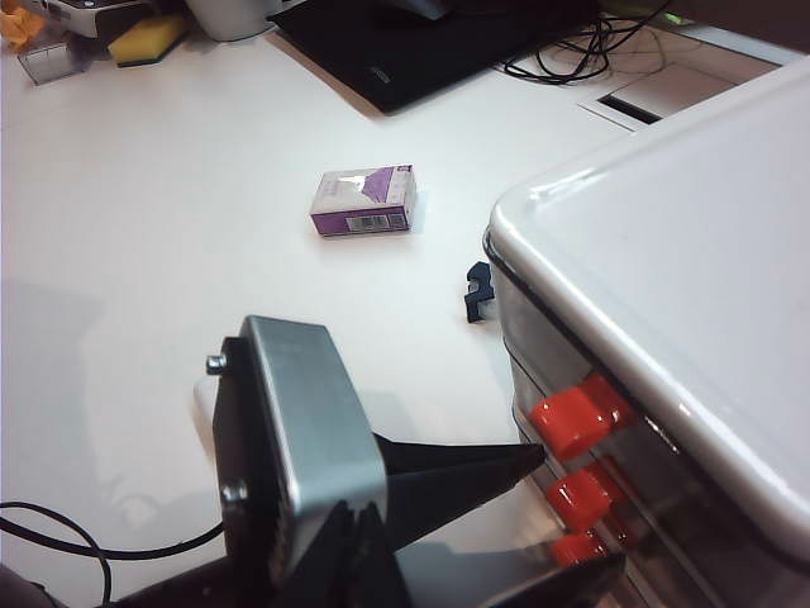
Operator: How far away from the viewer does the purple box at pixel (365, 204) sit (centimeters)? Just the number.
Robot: 43.6
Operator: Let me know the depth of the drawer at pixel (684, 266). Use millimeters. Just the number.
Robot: 153
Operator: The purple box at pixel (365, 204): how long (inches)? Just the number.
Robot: 3.2
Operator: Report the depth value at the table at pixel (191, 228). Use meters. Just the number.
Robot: 0.510
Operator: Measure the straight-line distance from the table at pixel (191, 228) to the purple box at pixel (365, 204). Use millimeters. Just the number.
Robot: 176
